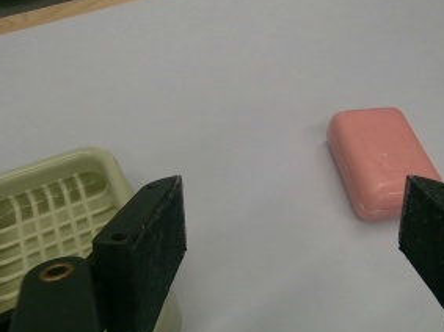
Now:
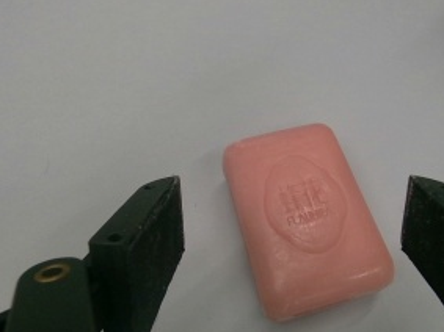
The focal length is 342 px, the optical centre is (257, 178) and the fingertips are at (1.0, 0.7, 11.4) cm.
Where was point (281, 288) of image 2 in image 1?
[374, 191]
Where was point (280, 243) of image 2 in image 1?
[374, 166]
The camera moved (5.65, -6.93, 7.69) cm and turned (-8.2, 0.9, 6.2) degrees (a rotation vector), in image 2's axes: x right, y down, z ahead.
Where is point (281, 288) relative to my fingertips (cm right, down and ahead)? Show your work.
Same point in image 1: (374, 191)
Lens distortion: small
With the camera's turn undone = (374, 191) rotated by (8.2, -0.9, -6.2) degrees = (367, 130)
Parallax in y = 130 − 288 = -158 px
Pixels from centre = 130 − 178 = -48 px
Depth = (focal length × move down − pixels from centre × move ahead) ÷ parallax = (342 × (-6.93) − (-48) × 7.69) ÷ (-158) = (-2370.06 − (-369.12)) ÷ (-158) = -2000.94 ÷ (-158) = 12.7 cm
Right of the camera = (x − centre x) × depth ÷ focal length = (281 − 257) × 12.7 ÷ 342 = 0.9 cm
Down from the camera = (y − centre y) × depth ÷ focal length = (288 − 178) × 12.7 ÷ 342 = 4.1 cm
From the fingertips = (right, down, depth) − fingertips = (0.9, 4.1, 12.7) − (1.0, 0.7, 11.4) = (-0.1, 3.4, 1.3) cm
Between the fingers? no
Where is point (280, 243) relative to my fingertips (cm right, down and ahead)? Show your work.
Same point in image 1: (374, 166)
Lens distortion: small
With the camera's turn undone = (374, 166) rotated by (8.2, -0.9, -6.2) degrees = (365, 104)
Parallax in y = 104 − 243 = -139 px
Pixels from centre = 104 − 178 = -74 px
Depth = (focal length × move down − pixels from centre × move ahead) ÷ parallax = (342 × (-6.93) − (-74) × 7.69) ÷ (-139) = (-2370.06 − (-569.06)) ÷ (-139) = -1801 ÷ (-139) = 13.0 cm
Right of the camera = (x − centre x) × depth ÷ focal length = (280 − 257) × 13.0 ÷ 342 = 0.9 cm
Down from the camera = (y − centre y) × depth ÷ focal length = (243 − 178) × 13.0 ÷ 342 = 2.5 cm
From the fingertips = (right, down, depth) − fingertips = (0.9, 2.5, 13.0) − (1.0, 0.7, 11.4) = (-0.1, 1.8, 1.6) cm
Between the fingers? no
